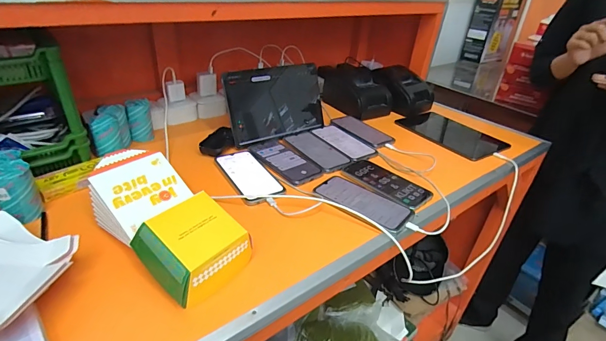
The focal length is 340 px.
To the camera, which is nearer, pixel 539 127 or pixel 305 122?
pixel 305 122

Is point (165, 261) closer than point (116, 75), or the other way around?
point (165, 261)

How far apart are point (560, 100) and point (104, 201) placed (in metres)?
1.131

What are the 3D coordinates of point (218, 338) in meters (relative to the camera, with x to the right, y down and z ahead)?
(-0.094, 0.187, 0.380)

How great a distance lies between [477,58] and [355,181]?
141.0 cm

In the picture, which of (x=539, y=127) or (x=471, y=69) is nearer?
(x=539, y=127)

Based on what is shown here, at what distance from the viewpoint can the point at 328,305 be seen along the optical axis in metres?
1.040

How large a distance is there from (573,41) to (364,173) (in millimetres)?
558

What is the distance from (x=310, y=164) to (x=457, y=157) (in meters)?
0.345

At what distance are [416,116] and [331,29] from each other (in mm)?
419

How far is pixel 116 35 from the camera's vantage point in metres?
0.880

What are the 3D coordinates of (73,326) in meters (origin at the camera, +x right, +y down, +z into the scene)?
(-0.260, 0.177, 0.389)

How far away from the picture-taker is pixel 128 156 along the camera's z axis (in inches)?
19.91

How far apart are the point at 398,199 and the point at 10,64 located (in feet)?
2.215

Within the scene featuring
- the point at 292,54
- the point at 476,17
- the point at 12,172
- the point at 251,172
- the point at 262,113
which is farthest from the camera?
the point at 476,17

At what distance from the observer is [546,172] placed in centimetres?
101.1

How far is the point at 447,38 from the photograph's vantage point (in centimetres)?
173.1

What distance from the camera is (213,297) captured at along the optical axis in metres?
0.491

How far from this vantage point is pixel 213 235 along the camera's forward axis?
42.5cm

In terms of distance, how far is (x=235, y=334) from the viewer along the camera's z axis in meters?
0.390

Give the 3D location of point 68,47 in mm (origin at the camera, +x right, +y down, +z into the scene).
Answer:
(-539, -282, 787)

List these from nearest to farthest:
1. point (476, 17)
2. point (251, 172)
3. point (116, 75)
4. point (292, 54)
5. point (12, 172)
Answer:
point (12, 172) → point (251, 172) → point (116, 75) → point (292, 54) → point (476, 17)

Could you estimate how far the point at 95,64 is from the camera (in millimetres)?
853
